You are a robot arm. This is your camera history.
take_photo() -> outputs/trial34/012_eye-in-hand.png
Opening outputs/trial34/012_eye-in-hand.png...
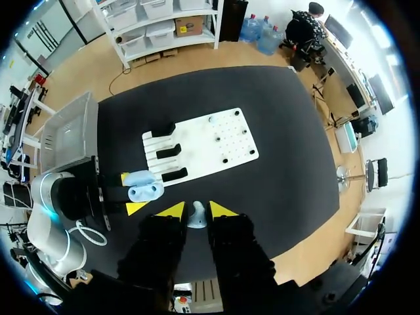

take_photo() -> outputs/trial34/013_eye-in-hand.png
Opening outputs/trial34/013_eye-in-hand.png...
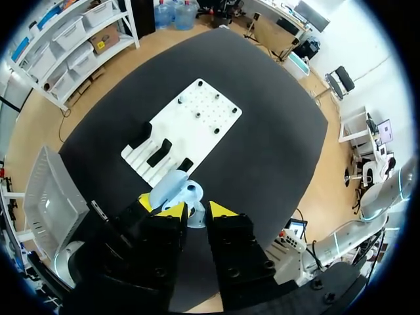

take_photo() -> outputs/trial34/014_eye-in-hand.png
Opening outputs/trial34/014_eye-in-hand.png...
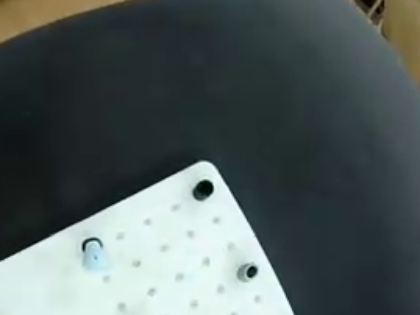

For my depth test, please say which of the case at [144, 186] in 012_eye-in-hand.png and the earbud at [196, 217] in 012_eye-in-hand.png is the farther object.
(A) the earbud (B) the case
B
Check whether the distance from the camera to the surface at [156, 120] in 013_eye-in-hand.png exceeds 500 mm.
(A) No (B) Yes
A
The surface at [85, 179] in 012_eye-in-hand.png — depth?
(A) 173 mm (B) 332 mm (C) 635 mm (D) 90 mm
A
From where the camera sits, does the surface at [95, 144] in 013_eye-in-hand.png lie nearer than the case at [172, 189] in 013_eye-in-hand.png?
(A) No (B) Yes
A
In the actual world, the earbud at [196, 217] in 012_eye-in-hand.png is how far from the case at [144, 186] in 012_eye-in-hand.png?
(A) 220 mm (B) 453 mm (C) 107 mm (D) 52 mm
C
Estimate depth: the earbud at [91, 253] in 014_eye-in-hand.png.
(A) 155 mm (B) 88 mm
A
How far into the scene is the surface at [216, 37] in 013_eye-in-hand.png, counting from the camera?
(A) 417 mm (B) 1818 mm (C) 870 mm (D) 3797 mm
A
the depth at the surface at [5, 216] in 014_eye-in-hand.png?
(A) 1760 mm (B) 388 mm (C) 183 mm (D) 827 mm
C
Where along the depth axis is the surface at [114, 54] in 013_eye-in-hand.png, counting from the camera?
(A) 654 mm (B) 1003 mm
B
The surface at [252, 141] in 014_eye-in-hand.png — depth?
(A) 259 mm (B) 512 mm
A
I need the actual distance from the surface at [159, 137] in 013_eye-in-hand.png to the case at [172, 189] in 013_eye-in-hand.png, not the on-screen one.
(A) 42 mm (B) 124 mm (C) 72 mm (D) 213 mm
D
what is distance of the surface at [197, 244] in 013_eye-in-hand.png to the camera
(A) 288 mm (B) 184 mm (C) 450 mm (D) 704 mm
A
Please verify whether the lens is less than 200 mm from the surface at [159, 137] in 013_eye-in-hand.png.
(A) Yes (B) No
B
